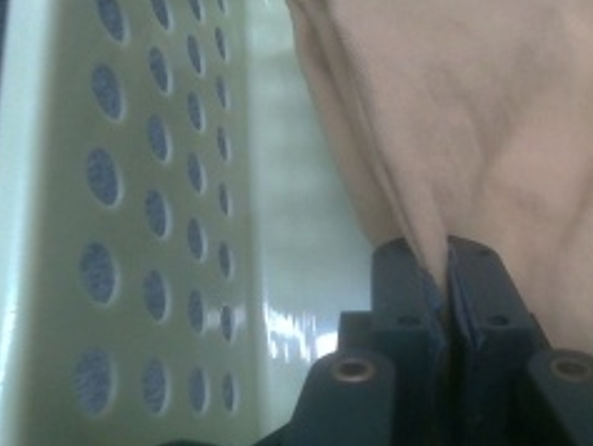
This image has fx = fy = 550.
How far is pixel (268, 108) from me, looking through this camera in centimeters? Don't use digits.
Seventeen centimetres
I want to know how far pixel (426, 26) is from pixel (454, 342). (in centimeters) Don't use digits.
Eight centimetres
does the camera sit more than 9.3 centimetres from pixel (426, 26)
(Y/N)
Y
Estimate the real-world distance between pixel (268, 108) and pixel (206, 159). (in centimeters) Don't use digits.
Four centimetres
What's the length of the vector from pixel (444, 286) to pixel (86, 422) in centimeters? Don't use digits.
Six centimetres
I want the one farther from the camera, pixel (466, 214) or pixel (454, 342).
Pixel (466, 214)
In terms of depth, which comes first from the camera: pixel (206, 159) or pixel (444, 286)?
Pixel (444, 286)
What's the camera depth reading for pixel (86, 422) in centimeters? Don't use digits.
Seven centimetres
